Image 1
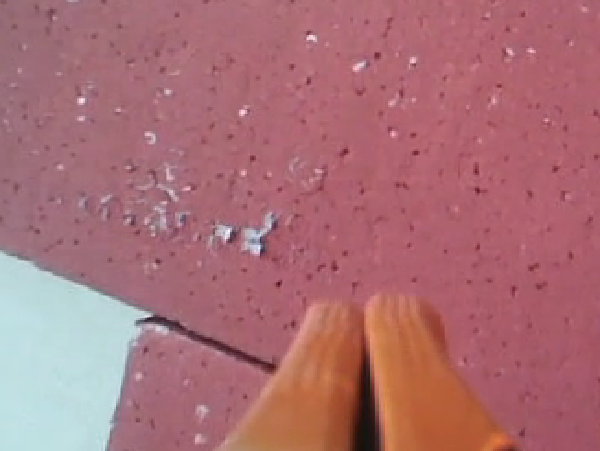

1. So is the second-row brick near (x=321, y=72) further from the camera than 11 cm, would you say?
yes
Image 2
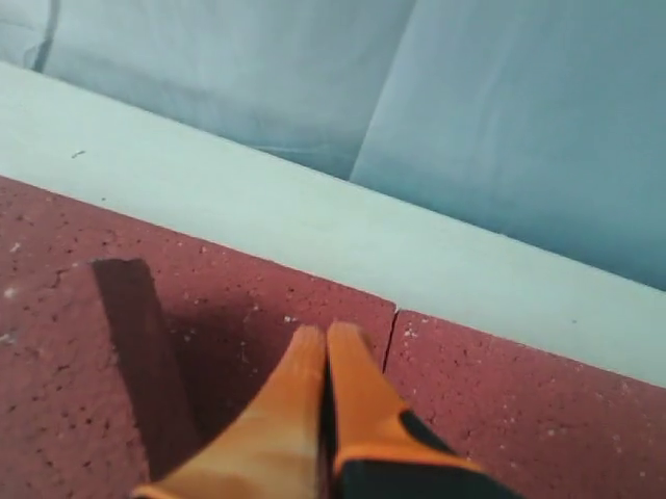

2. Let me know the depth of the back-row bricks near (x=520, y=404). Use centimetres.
22.4 cm
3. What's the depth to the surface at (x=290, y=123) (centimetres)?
30.8 cm
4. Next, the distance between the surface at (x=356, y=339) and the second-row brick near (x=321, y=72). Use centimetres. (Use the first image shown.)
11.7 cm
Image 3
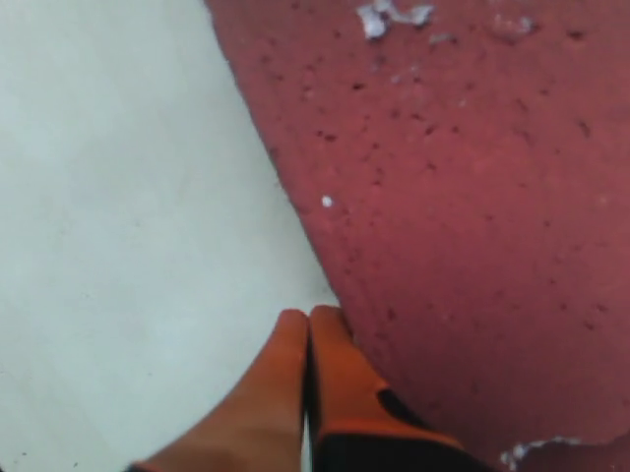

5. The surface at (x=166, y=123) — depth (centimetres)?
14.3 cm
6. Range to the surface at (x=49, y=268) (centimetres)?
15.7 cm
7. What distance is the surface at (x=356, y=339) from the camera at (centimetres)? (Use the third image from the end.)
10.4 cm
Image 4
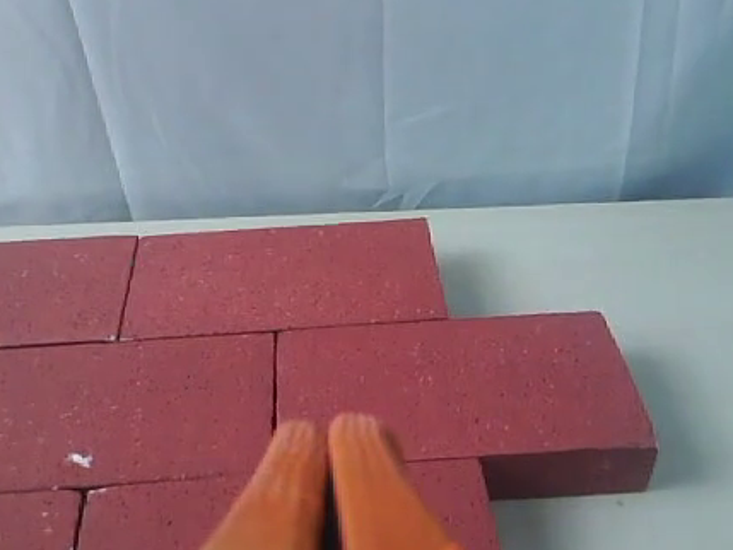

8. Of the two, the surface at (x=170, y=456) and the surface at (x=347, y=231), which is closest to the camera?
the surface at (x=170, y=456)
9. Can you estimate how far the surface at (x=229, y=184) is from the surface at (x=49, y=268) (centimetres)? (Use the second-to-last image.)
6.6 cm
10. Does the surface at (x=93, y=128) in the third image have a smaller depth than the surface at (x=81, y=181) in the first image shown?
yes
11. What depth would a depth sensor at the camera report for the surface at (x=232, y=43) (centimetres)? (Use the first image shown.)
21.9 cm
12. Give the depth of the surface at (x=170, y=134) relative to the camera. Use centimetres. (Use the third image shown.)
14.3 cm
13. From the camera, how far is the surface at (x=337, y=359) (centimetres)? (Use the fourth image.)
57.8 cm
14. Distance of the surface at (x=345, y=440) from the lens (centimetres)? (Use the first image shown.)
8.6 cm
